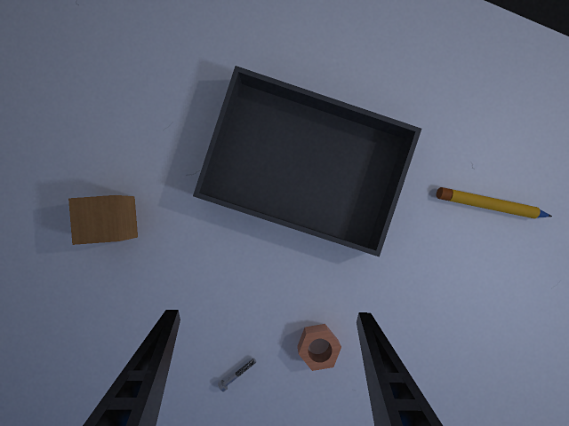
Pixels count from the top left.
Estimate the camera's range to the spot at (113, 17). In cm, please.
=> 30.2 centimeters
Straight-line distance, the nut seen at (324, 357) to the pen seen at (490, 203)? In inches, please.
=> 7.7 inches
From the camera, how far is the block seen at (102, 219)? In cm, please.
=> 26.9 centimeters
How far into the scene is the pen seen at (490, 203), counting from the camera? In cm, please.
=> 30.2 centimeters
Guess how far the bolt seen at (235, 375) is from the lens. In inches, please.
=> 11.9 inches
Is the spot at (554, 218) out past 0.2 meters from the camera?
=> yes
